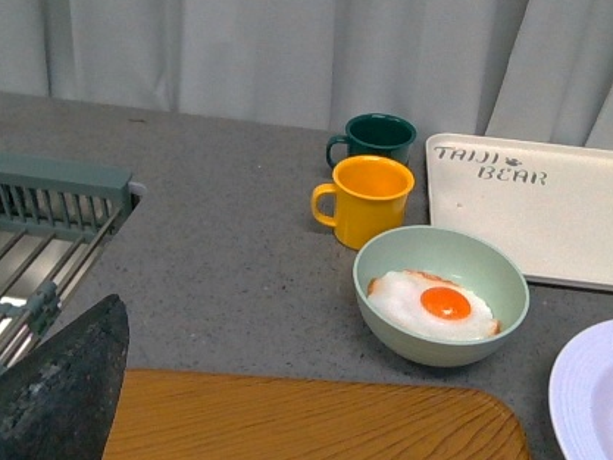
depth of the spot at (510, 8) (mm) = 651
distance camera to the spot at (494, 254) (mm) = 479
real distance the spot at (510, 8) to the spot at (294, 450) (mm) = 535
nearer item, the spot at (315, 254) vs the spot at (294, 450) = spot at (294, 450)
